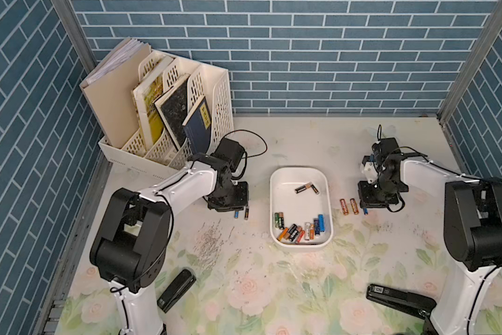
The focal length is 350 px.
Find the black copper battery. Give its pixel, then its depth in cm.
(300, 188), 102.8 cm
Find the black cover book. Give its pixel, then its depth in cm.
(172, 107), 99.3 cm
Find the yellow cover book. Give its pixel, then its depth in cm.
(150, 122), 99.6 cm
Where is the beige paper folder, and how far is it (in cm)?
(108, 86), 90.6 cm
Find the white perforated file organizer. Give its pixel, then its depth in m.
(183, 104), 1.018 m
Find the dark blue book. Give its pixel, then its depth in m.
(199, 125), 1.055 m
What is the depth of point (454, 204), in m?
0.546
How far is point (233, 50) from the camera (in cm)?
107.1
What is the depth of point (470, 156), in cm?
113.1
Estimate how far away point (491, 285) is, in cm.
58.0
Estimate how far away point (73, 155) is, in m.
1.011
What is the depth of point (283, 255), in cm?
90.8
